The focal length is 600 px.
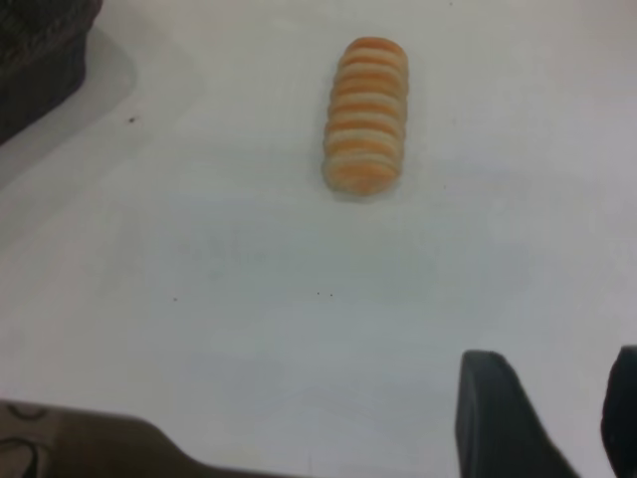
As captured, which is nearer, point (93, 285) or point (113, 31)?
point (93, 285)

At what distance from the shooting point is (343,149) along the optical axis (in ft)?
1.518

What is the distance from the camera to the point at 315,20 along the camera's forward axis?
0.569m

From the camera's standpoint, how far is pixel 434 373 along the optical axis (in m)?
0.421

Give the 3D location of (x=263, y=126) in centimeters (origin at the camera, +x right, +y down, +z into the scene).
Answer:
(-4.3, -10.0, 51.6)

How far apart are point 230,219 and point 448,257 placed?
17.1cm

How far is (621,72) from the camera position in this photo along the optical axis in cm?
53.9

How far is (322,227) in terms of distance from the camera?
18.60 inches

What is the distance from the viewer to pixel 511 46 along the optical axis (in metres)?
0.554

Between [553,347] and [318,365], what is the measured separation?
0.166 metres

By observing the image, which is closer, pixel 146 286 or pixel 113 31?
pixel 146 286

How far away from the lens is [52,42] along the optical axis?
1.456 feet

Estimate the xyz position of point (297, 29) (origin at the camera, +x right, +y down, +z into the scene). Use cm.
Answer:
(-1.5, -19.9, 56.4)

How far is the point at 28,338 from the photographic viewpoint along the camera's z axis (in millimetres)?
433

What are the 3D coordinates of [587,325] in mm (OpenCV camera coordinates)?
(196, 58, 436)

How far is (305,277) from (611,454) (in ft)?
1.100

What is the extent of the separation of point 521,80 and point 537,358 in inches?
9.89

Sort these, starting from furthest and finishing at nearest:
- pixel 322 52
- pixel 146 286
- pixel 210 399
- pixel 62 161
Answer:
pixel 322 52 > pixel 62 161 > pixel 146 286 > pixel 210 399

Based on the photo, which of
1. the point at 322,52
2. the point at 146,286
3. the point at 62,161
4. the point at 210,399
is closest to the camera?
the point at 210,399

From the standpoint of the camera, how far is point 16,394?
1.364 ft

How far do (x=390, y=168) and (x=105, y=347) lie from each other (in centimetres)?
24.5

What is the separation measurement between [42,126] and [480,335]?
1.290 ft

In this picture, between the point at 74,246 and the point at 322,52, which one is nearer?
the point at 74,246
